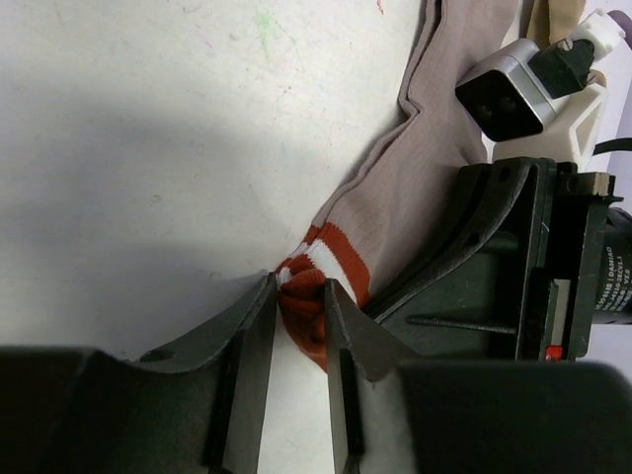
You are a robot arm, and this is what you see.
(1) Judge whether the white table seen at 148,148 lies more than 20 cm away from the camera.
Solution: no
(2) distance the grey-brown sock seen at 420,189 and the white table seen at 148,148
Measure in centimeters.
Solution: 13.8
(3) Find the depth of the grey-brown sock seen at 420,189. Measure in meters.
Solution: 0.202
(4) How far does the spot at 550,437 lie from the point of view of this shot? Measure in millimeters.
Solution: 30
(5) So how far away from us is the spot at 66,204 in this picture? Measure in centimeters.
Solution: 9.8
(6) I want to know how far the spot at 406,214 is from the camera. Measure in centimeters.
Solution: 19.8
